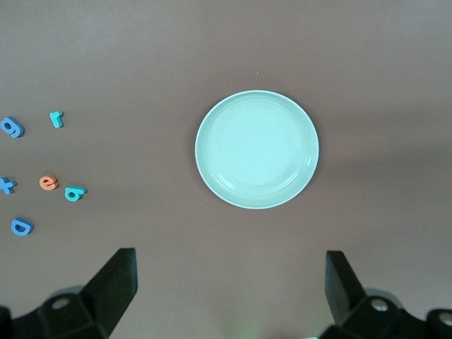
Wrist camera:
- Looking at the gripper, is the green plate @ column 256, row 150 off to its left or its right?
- It's right for the green plate.
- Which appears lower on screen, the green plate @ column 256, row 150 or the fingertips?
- The fingertips are lower in the frame.
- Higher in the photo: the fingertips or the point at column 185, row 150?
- In the photo, the point at column 185, row 150 appears higher than the fingertips.
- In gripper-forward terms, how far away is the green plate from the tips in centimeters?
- 37.6 cm.
